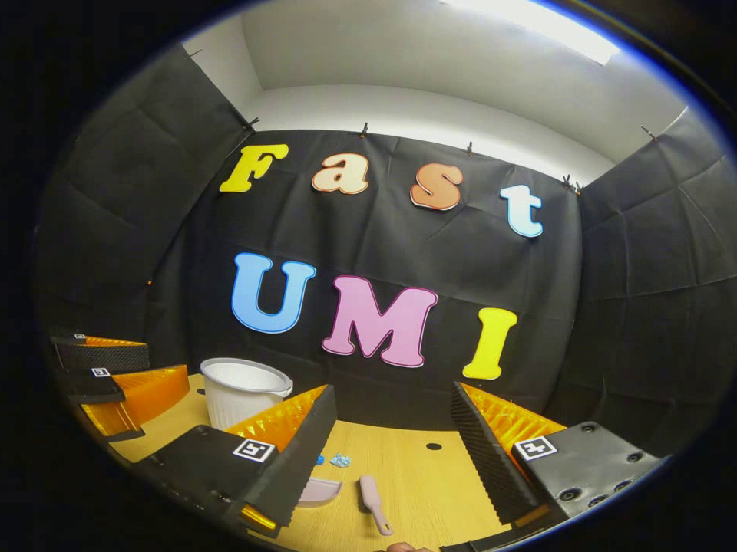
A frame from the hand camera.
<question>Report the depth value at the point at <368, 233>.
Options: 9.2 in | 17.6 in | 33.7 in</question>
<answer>33.7 in</answer>
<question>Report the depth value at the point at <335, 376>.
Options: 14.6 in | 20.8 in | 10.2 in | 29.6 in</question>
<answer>29.6 in</answer>
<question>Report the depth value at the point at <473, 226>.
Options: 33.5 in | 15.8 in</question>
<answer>33.5 in</answer>
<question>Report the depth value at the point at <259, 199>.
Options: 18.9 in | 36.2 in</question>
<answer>36.2 in</answer>
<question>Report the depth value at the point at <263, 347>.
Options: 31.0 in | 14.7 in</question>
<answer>31.0 in</answer>
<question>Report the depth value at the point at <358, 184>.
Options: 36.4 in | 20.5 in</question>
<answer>36.4 in</answer>
